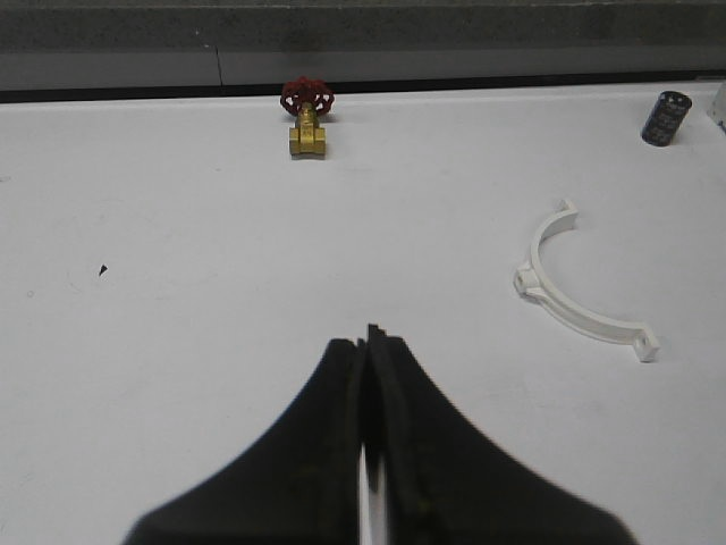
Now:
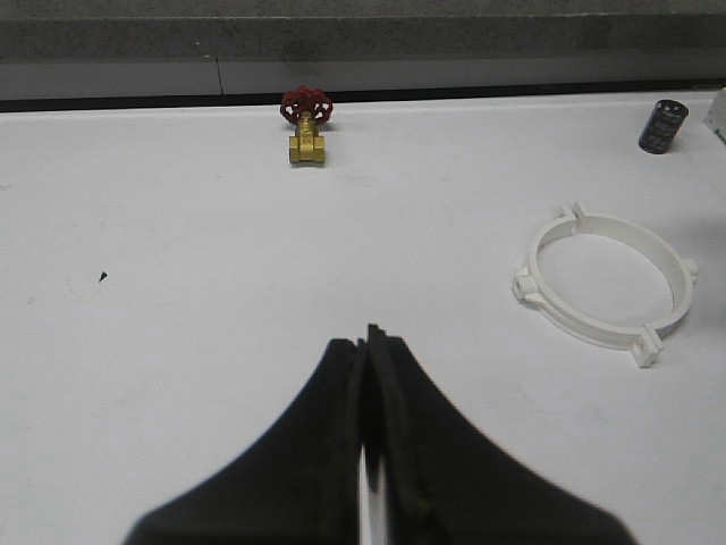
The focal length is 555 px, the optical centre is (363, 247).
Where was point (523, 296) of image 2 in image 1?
[524, 291]
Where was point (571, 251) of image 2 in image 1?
[572, 245]
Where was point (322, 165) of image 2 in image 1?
[323, 157]
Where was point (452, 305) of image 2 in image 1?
[452, 300]
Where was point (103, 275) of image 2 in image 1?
[103, 268]
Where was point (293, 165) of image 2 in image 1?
[293, 157]
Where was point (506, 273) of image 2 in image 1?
[507, 266]
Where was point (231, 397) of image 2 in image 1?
[232, 392]
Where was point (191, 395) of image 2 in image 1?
[191, 389]
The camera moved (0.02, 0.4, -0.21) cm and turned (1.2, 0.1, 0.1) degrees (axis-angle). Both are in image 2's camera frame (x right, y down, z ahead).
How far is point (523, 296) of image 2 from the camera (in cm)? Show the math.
Same point in image 1: (524, 291)
Lens distortion: small
Without the rotation = (524, 291) rotated by (-1.2, -0.1, -0.1) degrees = (523, 302)
Parallax in y = 302 − 296 = 6 px, too small to triangulate
Depth by eye ≈ 42.6 cm
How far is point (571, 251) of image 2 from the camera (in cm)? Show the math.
Same point in image 1: (572, 245)
Lens distortion: small
Without the rotation = (572, 245) rotated by (-1.2, -0.1, -0.1) degrees = (571, 256)
Parallax in y = 256 − 251 = 5 px, too small to triangulate
Depth by eye ≈ 47.1 cm
